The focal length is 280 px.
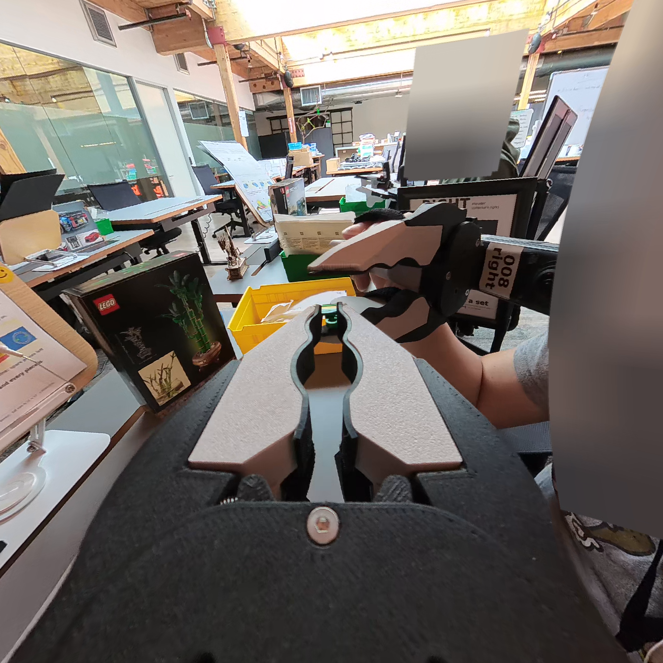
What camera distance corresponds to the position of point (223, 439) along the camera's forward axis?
0.228ft

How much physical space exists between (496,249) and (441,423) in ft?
0.629

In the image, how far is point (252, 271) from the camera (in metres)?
1.087

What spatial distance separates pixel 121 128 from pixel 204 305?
249.17 inches

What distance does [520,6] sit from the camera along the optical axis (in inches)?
188.35

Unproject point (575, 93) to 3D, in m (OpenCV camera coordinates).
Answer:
(2.279, -2.225, 2.595)

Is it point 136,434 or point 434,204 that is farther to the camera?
point 136,434

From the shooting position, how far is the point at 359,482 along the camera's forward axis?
0.381m

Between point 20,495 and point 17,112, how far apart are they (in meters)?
5.353

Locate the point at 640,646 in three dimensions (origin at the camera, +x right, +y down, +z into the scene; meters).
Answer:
(0.255, 0.260, 0.229)

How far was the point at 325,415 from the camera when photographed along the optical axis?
50.2cm

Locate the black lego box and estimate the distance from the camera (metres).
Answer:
(154, 322), 0.466 metres

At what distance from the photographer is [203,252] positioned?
10.987 ft

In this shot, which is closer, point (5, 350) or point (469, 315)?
point (5, 350)

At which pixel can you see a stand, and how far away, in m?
(36, 362), 0.380 m

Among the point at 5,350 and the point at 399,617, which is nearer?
the point at 399,617

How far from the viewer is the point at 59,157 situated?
385.2 centimetres

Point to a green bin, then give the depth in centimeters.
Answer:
[297, 267], 92.1 centimeters

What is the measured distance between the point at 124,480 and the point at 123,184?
4133 millimetres

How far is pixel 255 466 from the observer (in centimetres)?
6.5
